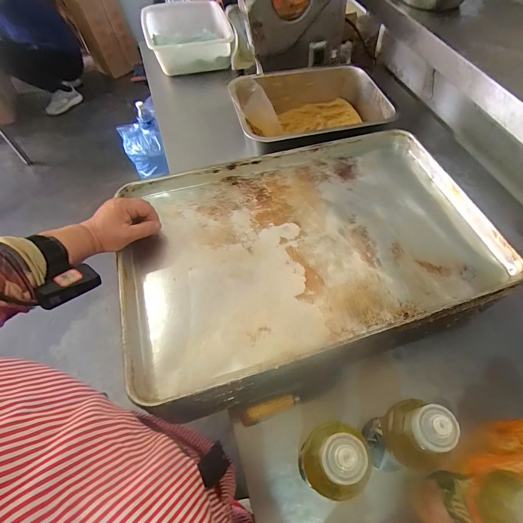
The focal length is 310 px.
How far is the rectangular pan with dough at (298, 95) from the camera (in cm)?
74.2
